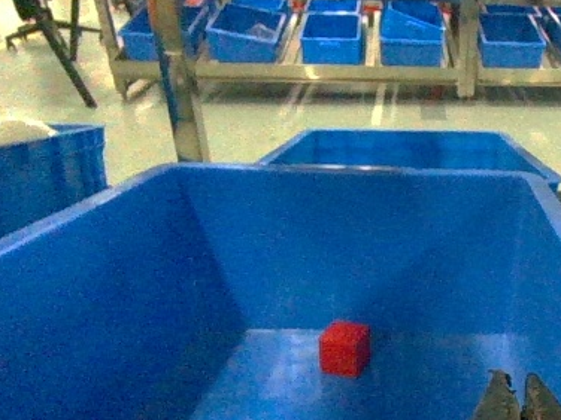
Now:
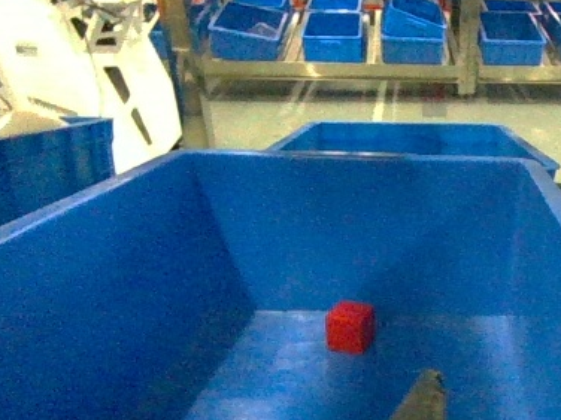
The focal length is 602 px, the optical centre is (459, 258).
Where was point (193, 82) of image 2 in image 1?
[185, 86]
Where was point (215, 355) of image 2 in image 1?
[204, 377]
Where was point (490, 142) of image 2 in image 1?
[489, 150]
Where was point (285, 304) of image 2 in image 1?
[278, 323]
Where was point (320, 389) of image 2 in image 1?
[313, 417]
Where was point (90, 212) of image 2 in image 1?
[69, 233]
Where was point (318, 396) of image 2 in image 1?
out of view
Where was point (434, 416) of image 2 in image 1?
on the gripper
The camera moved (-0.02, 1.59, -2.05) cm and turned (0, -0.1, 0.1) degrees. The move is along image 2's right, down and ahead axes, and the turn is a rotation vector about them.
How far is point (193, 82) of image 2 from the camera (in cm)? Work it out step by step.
In image 1: (185, 86)
Lens distortion: small
Without the rotation = (185, 86) rotated by (0, 0.1, -0.1) degrees = (186, 87)
Disparity in x = 186 - 193 = -7 px, too small to triangulate
Estimated depth ≈ 92.4 cm
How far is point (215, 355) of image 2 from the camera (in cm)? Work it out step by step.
In image 1: (204, 377)
Lens distortion: small
Without the rotation = (204, 377) rotated by (0, 0.1, -0.1) degrees = (205, 377)
Disparity in y = 377 - 355 = 22 px
Pixels from centre = 377 - 258 = 119 px
Depth = (focal length × move down - pixels from centre × move ahead) / disparity = (602 × 1.59 - 119 × (-2.05)) / 22 = (957.18 - (-243.95)) / 22 = 1201.13 / 22 = 54.6 cm
